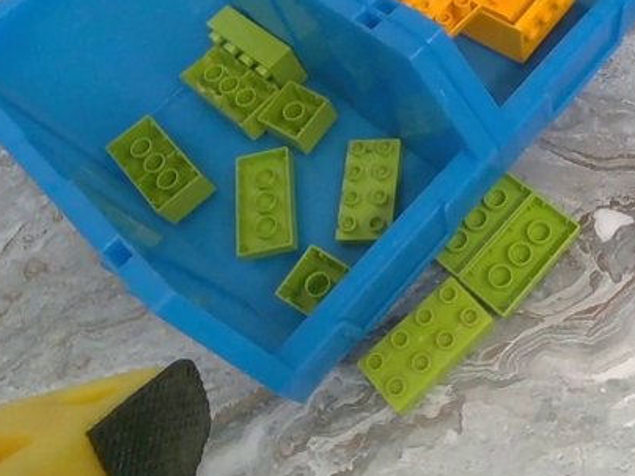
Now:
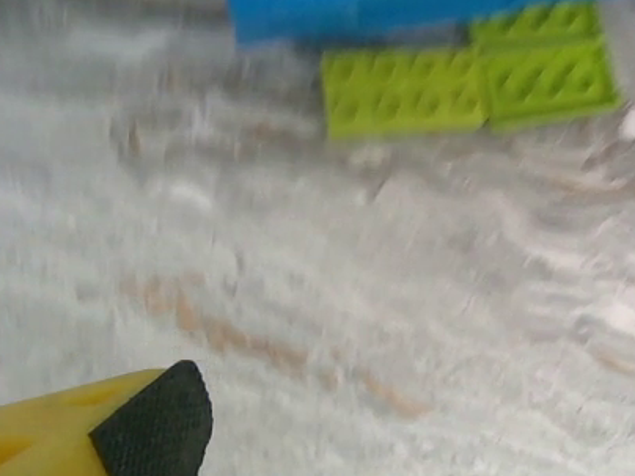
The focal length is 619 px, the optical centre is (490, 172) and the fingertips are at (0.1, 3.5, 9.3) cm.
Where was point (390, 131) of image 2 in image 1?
[433, 376]
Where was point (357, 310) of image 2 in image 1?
out of view
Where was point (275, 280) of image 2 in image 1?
out of view
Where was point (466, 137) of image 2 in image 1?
[493, 333]
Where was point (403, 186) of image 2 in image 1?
[475, 401]
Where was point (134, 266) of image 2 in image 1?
out of view
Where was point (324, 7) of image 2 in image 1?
[329, 338]
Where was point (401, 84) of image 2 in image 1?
[418, 338]
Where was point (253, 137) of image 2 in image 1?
[356, 449]
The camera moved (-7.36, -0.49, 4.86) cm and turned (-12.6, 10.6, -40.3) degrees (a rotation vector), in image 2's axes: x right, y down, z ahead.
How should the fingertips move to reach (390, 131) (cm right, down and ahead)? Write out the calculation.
Same point in image 1: (433, 376)
Lens distortion: small
Corrected for the turn = (433, 376) rotated by (12.6, -10.6, 40.3) degrees = (251, 125)
Disparity in x = 251 - 390 = -139 px
Pixels from centre = 251 - 490 = -239 px
Depth = (focal length · move right - pixels from centre · move ahead) / disparity = (619 · (-7.36) - (-239) · 4.86) / (-139) = (-4555.84 - (-1161.54)) / (-139) = -3394.3 / (-139) = 24.4 cm
Right of the camera = (x - centre x) · depth / focal length = (390 - 490) · 24.4 / 619 = -3.9 cm
Down from the camera = (y - centre y) · depth / focal length = (131 - 172) · 24.4 / 619 = -1.6 cm
Offset = (right, down, depth) - fingertips = (-3.9, -1.6, 24.4) - (0.1, 3.5, 9.3) = (-4.0, -5.1, 15.1) cm
Would the fingertips close on that exact spot? no
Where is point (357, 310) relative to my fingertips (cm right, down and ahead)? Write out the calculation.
Same point in image 1: out of view, so can't triangulate
Depth ≈ 24.6 cm
Right of the camera = (x - centre x) · depth / focal length = (357 - 490) · 24.6 / 619 = -5.3 cm
Down from the camera = (y - centre y) · depth / focal length = (310 - 172) · 24.6 / 619 = 5.5 cm
Offset = (right, down, depth) - fingertips = (-5.3, 5.5, 24.6) - (0.1, 3.5, 9.3) = (-5.4, 2.0, 15.3) cm
Would the fingertips close on that exact spot? no
